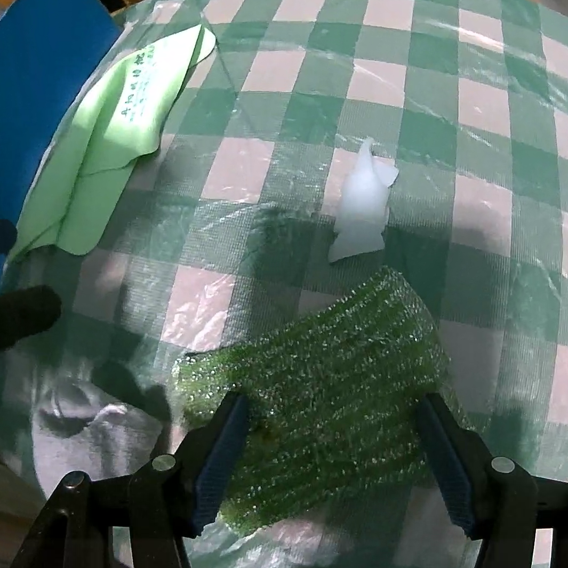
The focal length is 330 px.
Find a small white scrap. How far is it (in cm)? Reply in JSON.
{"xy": [364, 206], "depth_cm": 13.7}
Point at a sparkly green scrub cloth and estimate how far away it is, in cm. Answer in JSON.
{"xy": [335, 376], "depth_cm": 12.1}
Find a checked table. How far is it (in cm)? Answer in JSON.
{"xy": [559, 131], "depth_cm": 13.1}
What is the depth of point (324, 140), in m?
0.141
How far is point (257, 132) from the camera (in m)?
0.143
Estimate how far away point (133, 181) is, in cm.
14.1
